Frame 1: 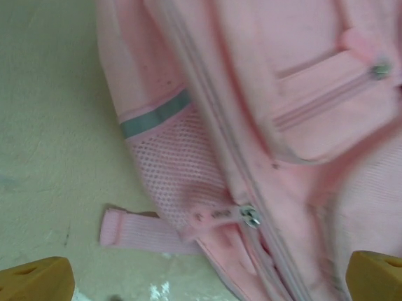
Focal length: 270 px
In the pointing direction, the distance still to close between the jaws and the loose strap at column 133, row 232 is 91 millimetres.
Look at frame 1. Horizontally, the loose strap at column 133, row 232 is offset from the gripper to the left.
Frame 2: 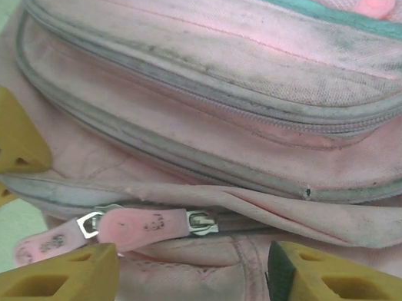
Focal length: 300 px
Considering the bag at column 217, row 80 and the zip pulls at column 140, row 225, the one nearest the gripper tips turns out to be the zip pulls.
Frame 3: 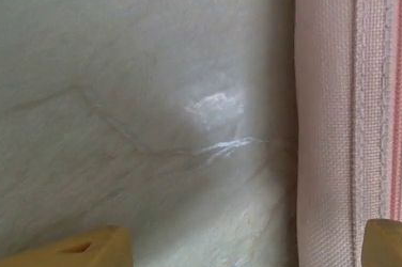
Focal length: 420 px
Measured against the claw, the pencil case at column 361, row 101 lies right.
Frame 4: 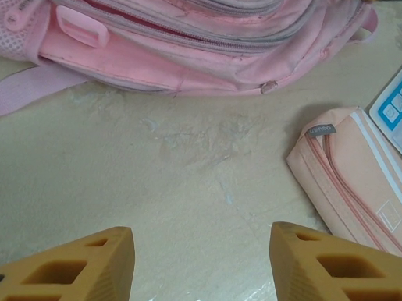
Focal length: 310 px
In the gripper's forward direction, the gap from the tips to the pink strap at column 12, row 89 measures 143 millimetres.
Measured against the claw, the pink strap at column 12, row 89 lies left.
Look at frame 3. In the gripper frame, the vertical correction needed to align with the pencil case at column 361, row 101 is 20 millimetres up.
